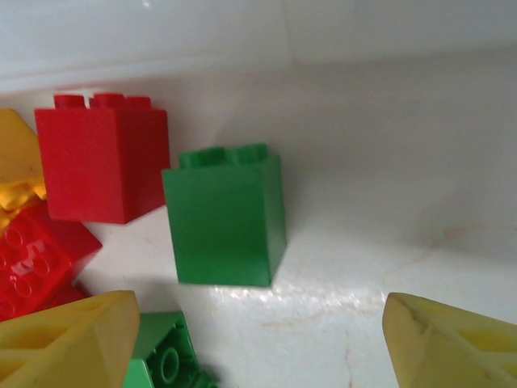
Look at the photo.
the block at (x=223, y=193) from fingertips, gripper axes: left by 11 mm, up by 31 mm, forward by 14 mm
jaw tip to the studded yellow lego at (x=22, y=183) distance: 106 mm
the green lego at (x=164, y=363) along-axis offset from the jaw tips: 19 mm
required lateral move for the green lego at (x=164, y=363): left
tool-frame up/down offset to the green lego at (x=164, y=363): down by 54 mm
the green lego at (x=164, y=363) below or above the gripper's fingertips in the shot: below
